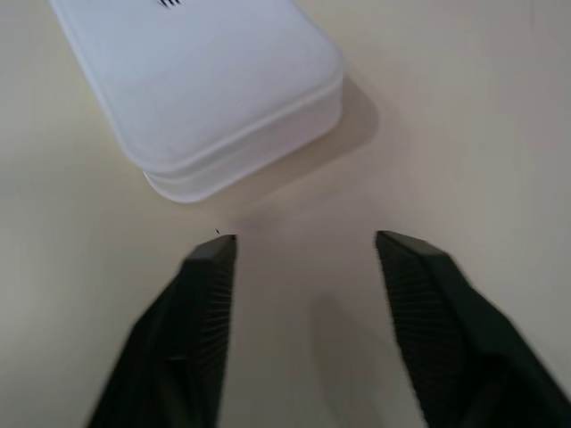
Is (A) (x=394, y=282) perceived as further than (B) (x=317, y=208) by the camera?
No

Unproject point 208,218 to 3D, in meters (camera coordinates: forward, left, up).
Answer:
(0.135, 0.028, -0.002)

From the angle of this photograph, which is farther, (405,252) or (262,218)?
(262,218)

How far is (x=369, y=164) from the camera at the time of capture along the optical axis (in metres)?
0.144

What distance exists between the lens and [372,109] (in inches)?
6.11

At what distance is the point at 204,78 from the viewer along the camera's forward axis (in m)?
0.120

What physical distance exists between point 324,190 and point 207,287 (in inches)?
3.16

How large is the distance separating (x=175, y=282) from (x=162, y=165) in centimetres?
5.2

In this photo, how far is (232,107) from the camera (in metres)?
0.116

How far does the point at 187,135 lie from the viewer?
113mm

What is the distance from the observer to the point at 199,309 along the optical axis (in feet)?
0.216

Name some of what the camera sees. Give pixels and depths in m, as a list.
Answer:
- box (201, 85): 0.120 m

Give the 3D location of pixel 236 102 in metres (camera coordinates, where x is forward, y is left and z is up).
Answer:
(0.117, 0.015, 0.037)

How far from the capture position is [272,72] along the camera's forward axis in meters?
0.121

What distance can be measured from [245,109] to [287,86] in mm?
17

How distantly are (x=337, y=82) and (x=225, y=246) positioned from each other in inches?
2.88

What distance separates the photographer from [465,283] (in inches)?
2.71

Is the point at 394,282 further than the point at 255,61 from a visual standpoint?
No
